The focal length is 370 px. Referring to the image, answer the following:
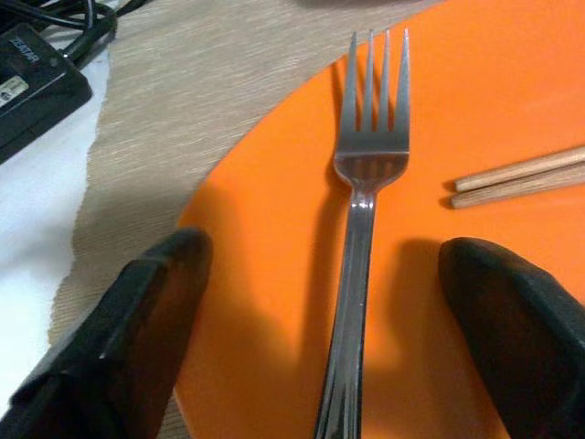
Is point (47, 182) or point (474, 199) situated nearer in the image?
point (474, 199)

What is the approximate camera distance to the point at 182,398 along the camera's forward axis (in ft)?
0.291

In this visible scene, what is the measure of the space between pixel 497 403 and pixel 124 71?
0.242 m

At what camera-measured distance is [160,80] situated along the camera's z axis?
0.204 meters

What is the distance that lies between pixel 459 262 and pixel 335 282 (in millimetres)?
33

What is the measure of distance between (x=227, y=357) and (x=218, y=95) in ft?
0.430

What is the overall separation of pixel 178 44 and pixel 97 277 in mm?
151

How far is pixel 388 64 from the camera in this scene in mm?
139

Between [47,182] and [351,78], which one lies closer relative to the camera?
[351,78]

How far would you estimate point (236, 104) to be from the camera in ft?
0.568

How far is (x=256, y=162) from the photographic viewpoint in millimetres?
130

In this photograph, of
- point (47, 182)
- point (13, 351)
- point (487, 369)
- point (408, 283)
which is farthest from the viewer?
point (47, 182)

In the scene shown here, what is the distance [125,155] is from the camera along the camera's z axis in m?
0.175

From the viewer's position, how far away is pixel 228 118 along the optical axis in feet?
0.554

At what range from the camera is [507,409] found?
0.231ft

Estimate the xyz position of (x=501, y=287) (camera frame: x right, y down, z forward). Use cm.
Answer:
(4.1, 1.3, 7.4)

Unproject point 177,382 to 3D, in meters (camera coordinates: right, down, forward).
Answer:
(-0.029, 0.040, 0.090)

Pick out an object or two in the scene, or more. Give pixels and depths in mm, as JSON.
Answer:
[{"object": "fork handle", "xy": [352, 274], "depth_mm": 97}]
